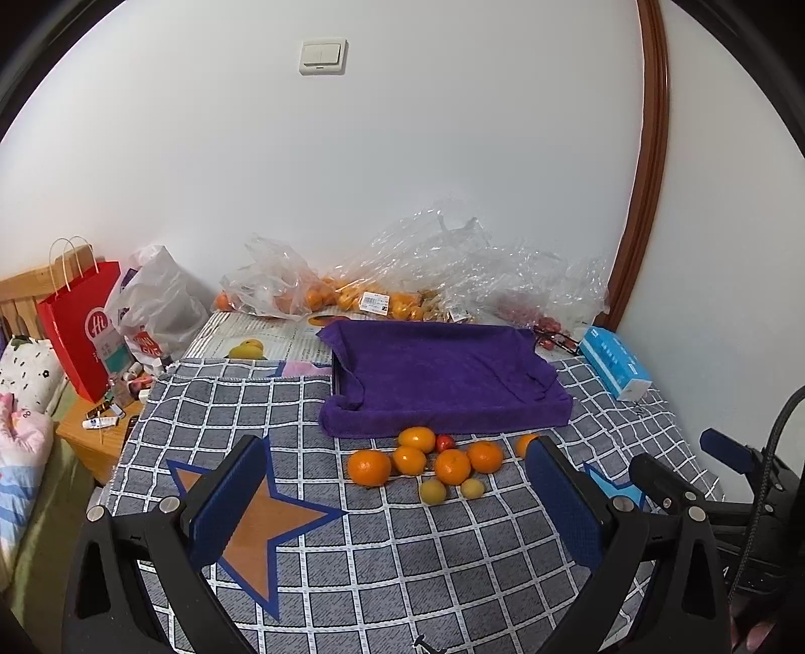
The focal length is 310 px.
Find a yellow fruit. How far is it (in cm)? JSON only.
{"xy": [409, 460], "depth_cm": 30.9}
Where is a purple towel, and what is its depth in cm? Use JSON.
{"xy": [443, 378], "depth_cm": 45.6}
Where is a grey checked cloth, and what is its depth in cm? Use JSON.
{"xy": [482, 575], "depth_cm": 22.3}
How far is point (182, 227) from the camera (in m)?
0.526
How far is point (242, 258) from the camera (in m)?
0.593
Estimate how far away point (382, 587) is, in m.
0.208
